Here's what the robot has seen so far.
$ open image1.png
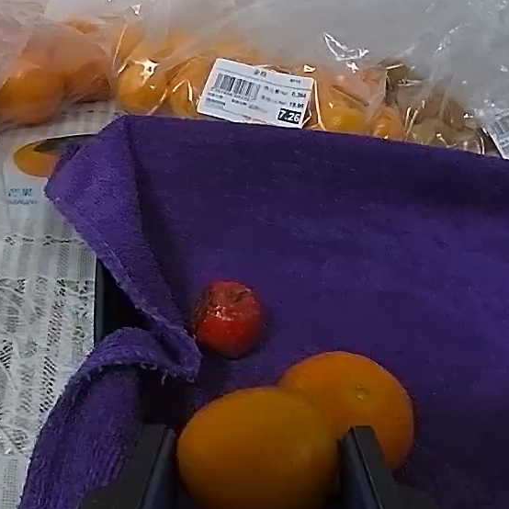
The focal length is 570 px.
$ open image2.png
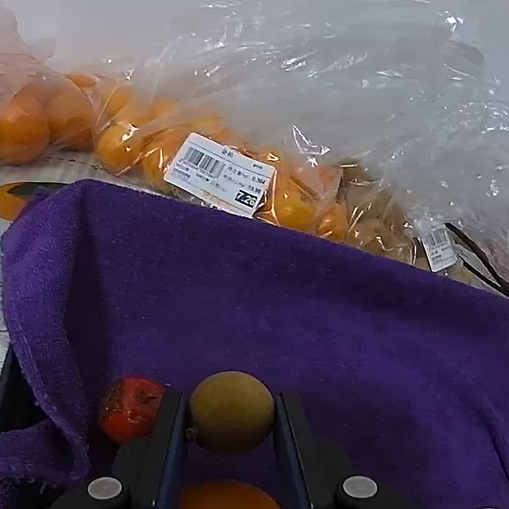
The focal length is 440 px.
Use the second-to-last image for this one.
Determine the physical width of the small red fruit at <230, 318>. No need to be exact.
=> 2 cm.
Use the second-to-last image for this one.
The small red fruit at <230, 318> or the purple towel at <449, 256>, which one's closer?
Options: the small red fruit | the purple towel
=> the small red fruit
